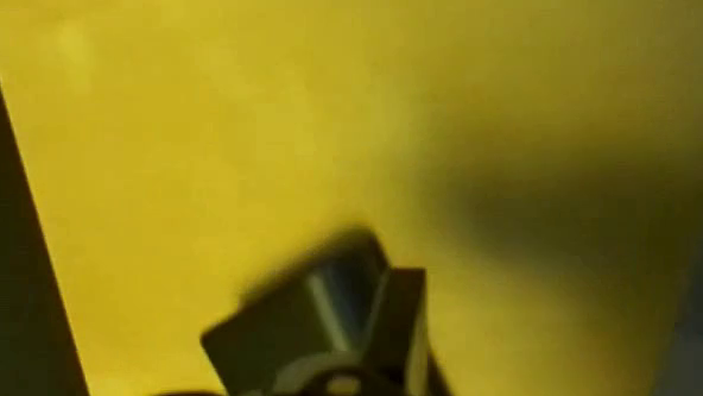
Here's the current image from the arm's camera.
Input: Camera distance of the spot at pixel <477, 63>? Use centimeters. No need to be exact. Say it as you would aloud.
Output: Nineteen centimetres.
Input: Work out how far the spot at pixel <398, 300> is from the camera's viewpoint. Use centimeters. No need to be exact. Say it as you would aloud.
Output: Fourteen centimetres.
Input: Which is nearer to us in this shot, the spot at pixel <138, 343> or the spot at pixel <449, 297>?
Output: The spot at pixel <449, 297>.
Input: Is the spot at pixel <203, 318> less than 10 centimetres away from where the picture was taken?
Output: No.
